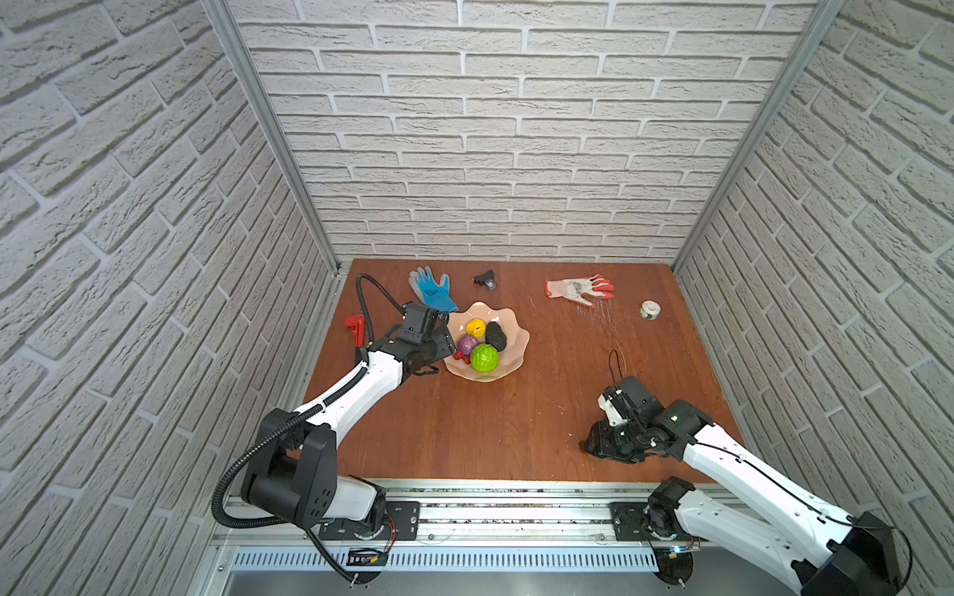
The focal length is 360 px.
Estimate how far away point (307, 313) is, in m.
1.11
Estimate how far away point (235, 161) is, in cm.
78.3
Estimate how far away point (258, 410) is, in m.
0.88
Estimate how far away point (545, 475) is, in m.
0.82
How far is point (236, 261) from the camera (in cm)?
78.5
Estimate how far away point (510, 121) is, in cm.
90.8
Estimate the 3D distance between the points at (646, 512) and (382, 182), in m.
1.06
